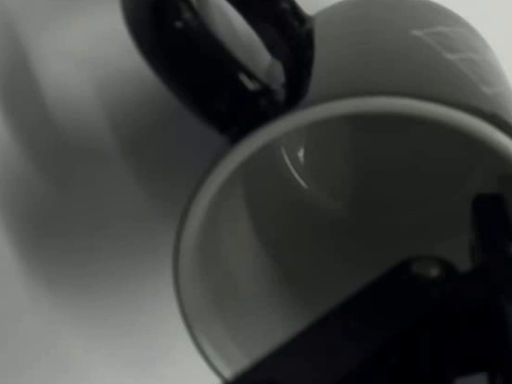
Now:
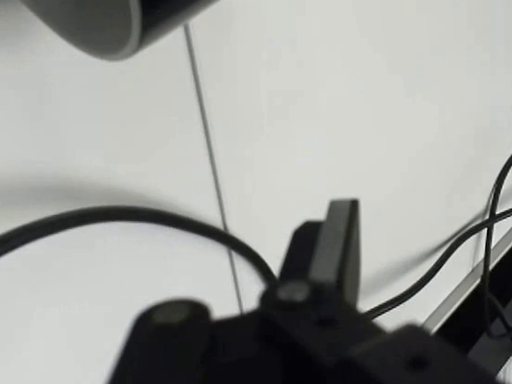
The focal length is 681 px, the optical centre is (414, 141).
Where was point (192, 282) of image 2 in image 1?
out of view
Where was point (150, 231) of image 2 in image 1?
out of view
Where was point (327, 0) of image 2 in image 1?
hidden
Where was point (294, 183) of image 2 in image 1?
out of view
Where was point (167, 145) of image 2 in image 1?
out of view
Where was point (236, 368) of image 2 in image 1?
on the gripper
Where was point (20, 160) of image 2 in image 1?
out of view
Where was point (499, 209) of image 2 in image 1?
out of view
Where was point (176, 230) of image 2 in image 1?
out of view
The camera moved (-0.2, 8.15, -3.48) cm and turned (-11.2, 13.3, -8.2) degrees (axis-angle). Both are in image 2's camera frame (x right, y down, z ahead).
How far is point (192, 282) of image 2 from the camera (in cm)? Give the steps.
Same point in image 1: out of view, so can't triangulate
Estimated depth ≈ 33.1 cm
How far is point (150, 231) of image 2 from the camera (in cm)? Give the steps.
Same point in image 1: out of view, so can't triangulate
Estimated depth ≈ 30.3 cm
